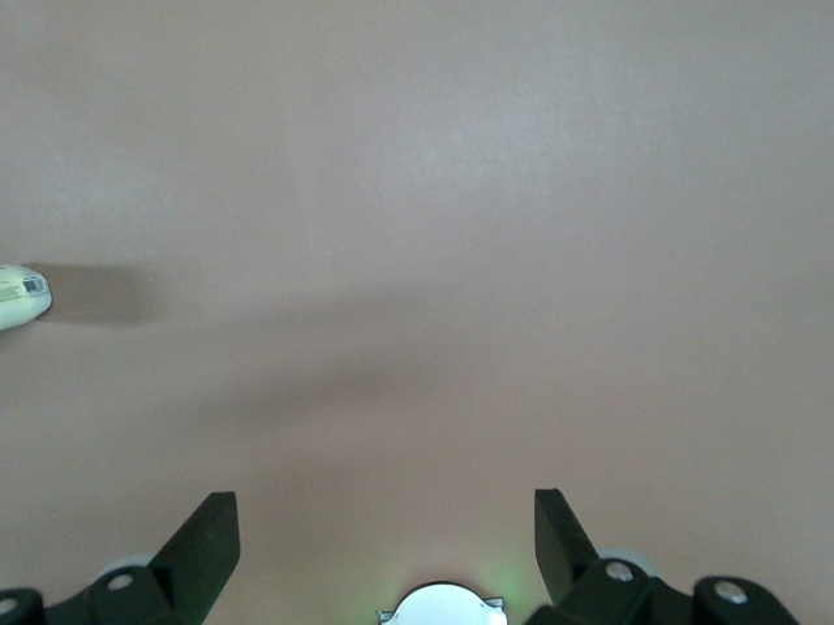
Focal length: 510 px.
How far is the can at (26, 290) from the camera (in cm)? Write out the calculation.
Physical size ≈ 6.8 cm
Opposite edges: (26, 267), (26, 323)
Size in pixels = 323 - 267 = 56 px
Depth = focal length * physical size / size in pixels = 510 * 6.8 / 56 = 61.9 cm
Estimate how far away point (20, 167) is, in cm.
60.9
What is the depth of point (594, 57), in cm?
58.8
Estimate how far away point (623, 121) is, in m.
0.60
